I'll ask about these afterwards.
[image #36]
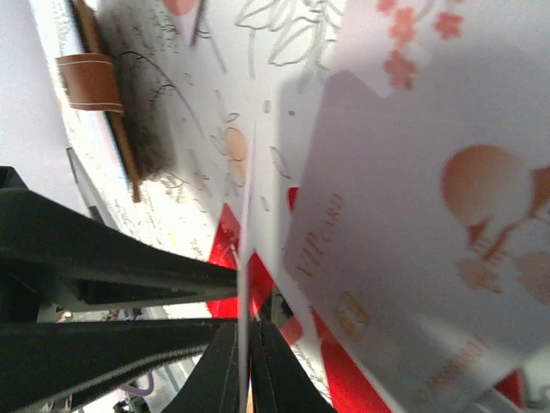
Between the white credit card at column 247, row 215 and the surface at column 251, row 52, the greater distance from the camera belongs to the white credit card at column 247, row 215.
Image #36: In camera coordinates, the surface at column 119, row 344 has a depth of 9 centimeters.
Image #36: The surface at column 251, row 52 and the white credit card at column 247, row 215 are 5 centimeters apart.
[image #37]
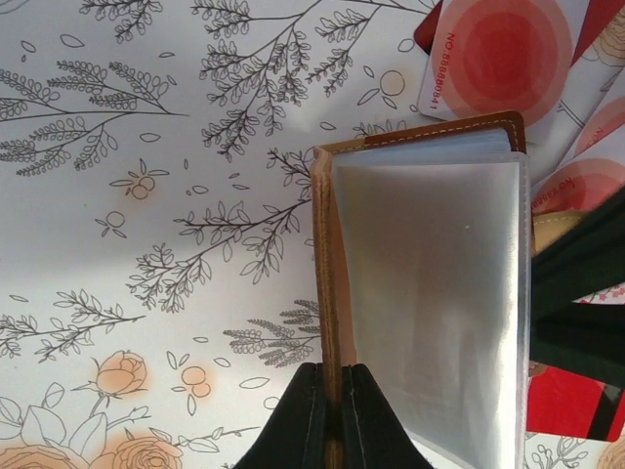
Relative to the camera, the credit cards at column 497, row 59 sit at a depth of 15 centimeters.
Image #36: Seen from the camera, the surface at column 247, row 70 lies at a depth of 10 centimeters.
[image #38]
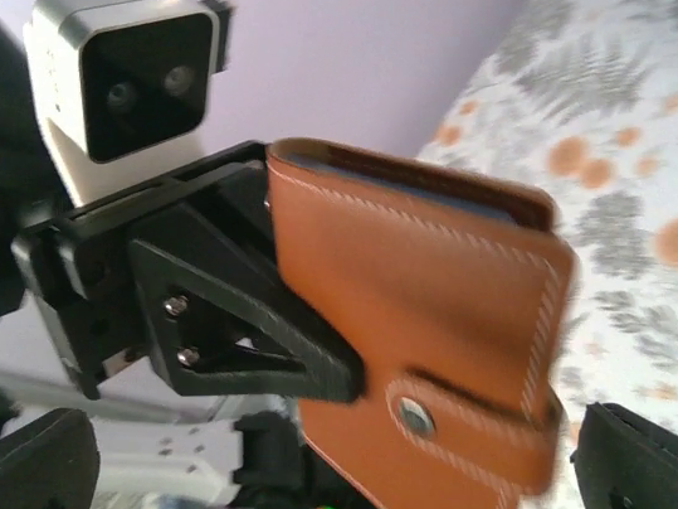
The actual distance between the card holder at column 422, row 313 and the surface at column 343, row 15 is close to 57 centimeters.
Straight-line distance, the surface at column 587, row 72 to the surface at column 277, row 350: 49 centimeters.
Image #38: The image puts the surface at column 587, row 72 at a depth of 53 centimeters.
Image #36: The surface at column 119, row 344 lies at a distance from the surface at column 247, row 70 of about 8 centimeters.
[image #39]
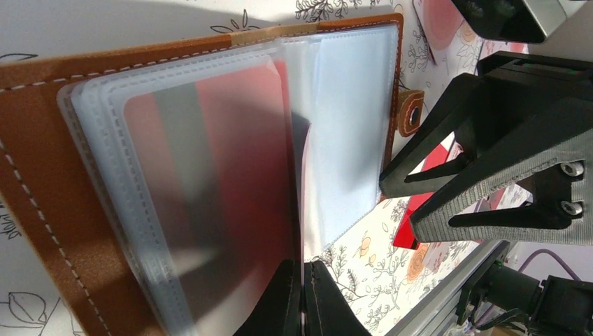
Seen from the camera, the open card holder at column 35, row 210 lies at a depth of 7 centimeters.
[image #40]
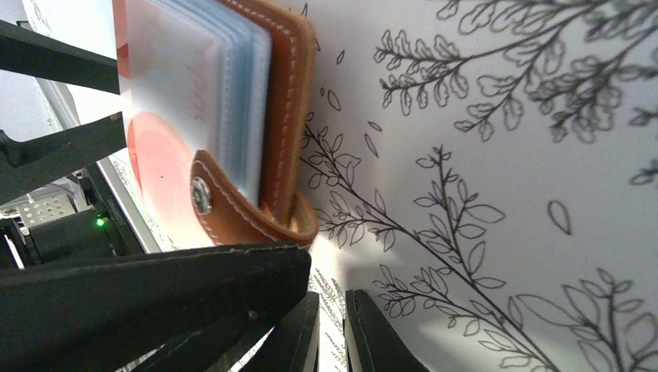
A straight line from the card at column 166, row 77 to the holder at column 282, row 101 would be 4 centimeters long.
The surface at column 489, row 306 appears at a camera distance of 6 centimeters.
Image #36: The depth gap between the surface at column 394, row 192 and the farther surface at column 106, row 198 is 36 centimeters.
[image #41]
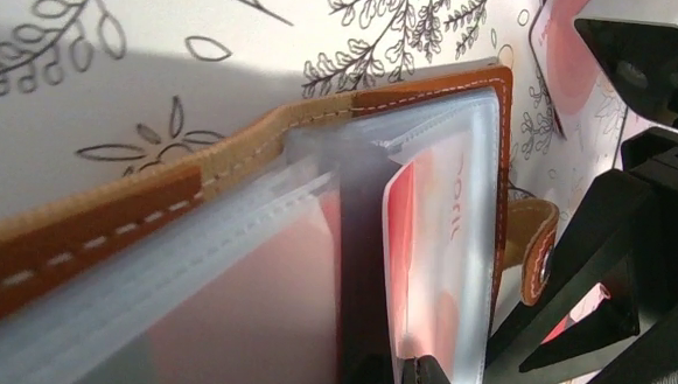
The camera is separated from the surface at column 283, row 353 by 8 centimeters.
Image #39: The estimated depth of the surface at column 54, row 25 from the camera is 7 centimeters.
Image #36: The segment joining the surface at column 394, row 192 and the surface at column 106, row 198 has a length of 42 centimeters.
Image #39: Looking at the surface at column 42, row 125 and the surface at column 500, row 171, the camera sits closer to the surface at column 42, row 125.
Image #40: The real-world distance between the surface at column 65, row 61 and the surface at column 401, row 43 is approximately 11 centimeters.
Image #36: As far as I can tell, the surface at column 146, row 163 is 22 centimeters from the camera.
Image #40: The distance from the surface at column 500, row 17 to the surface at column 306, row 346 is 7 centimeters.
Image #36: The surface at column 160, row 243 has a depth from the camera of 25 centimeters.
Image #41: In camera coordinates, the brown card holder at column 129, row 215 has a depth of 7 centimeters.
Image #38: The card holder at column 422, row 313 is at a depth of 12 centimeters.
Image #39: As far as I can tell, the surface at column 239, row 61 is 9 centimeters from the camera.
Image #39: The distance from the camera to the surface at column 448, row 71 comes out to 21 centimeters.
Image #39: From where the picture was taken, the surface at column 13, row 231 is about 7 centimeters away.
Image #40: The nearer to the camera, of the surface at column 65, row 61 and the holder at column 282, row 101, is the holder at column 282, row 101.
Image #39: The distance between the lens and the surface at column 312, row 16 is 12 centimeters.
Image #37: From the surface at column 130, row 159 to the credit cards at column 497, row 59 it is 14 centimeters.
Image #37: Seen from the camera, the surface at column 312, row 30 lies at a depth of 14 centimeters.
